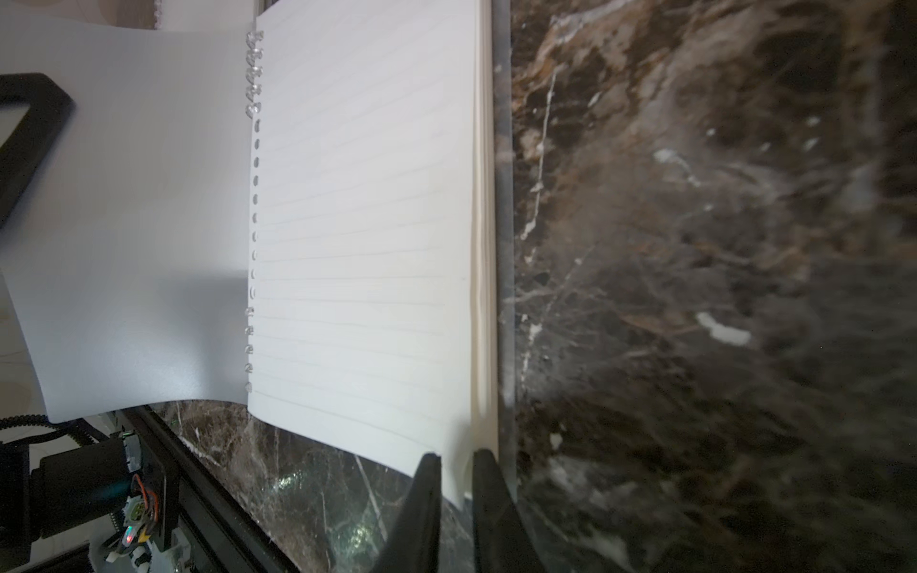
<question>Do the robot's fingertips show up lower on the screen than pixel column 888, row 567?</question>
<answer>no</answer>
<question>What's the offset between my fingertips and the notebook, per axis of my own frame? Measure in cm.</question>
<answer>4.4 left; 5.3 up; 6.7 forward</answer>
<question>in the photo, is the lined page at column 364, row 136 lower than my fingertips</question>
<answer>no</answer>
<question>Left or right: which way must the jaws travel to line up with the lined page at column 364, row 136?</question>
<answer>left</answer>
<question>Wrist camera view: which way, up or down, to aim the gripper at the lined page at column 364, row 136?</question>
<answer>up</answer>
